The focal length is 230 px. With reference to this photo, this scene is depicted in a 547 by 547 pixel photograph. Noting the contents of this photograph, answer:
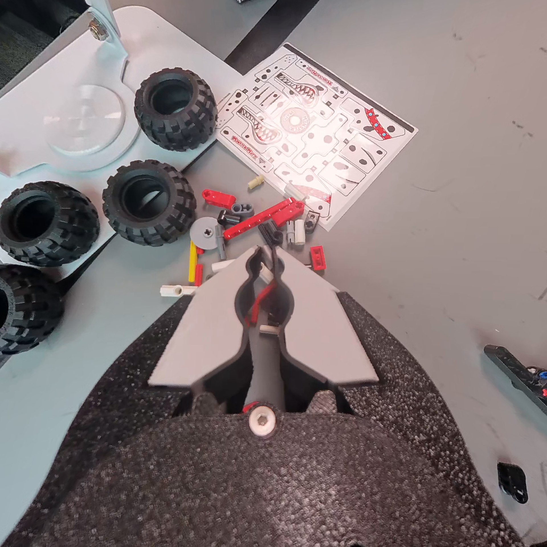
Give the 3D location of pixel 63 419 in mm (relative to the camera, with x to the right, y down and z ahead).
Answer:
(-131, 92, 144)

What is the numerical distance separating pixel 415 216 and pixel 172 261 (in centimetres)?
17.3

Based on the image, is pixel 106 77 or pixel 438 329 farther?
pixel 106 77

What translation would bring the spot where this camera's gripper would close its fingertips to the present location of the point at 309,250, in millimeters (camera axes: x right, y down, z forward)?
(25, -1, 6)

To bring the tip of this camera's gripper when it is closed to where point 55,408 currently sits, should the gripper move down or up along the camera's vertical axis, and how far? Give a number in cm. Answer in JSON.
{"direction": "down", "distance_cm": 10.0}

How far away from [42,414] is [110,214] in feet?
0.438

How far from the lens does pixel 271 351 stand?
0.147 m

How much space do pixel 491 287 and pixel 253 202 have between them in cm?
16.7

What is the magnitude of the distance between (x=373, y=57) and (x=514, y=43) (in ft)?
0.364

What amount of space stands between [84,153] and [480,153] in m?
0.292

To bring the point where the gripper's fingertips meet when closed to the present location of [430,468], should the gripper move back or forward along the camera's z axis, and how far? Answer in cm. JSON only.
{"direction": "back", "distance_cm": 10.8}

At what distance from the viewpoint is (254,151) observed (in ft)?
0.572

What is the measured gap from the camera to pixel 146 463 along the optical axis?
0.045 m

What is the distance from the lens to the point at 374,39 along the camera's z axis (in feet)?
0.627

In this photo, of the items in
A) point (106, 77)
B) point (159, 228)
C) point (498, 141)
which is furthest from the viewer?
point (106, 77)

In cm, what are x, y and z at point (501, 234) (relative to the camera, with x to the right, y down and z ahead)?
(15.3, -2.6, 15.4)

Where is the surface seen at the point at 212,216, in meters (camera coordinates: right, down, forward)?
(-0.044, -0.042, 0.168)

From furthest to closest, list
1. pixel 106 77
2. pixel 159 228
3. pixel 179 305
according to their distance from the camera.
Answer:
pixel 106 77
pixel 159 228
pixel 179 305

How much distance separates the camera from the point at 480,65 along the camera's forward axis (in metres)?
0.180

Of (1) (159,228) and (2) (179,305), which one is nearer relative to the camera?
(2) (179,305)

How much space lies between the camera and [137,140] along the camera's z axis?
0.585 ft

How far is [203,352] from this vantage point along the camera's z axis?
0.072 meters

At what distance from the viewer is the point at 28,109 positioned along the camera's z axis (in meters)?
0.187

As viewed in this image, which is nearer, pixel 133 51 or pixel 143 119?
pixel 143 119

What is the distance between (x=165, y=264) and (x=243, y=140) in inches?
4.34

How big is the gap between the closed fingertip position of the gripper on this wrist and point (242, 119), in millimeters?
111

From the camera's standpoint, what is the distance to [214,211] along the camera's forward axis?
16.8cm
